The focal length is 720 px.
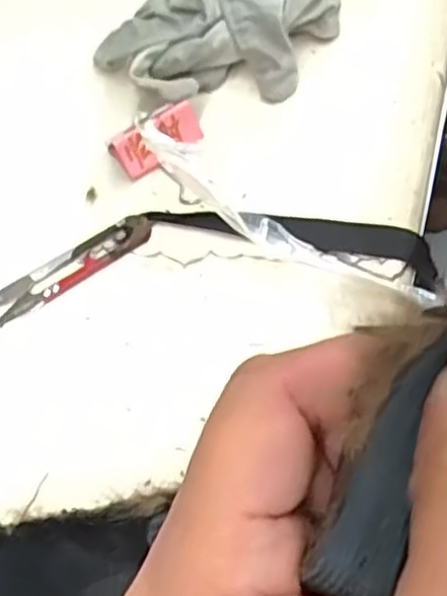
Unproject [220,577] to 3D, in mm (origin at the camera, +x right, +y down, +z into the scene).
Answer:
(0, 42, 108)

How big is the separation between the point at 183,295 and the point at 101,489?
4.18 inches

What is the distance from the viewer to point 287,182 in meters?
0.411

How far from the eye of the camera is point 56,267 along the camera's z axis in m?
0.401

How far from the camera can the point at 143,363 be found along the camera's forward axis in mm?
374

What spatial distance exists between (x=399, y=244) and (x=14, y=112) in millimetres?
274

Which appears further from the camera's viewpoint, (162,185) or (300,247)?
(162,185)

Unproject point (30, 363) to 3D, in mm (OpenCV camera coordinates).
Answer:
(-97, 33, 377)

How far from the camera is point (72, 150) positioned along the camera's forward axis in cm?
45.6

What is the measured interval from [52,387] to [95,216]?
0.103 m

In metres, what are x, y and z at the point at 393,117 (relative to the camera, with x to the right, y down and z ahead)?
(0.100, -0.107, 0.412)

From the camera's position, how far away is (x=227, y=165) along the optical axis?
0.418m

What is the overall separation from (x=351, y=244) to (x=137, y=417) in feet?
0.464

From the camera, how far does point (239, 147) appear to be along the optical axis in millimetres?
428

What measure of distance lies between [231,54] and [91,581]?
321mm

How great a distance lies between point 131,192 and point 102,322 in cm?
8.4

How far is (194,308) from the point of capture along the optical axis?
0.381 meters

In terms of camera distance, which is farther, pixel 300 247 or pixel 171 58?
pixel 171 58

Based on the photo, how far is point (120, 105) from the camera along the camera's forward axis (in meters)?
0.467

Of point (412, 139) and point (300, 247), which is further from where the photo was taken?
point (412, 139)

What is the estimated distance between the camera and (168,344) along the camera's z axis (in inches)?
14.84
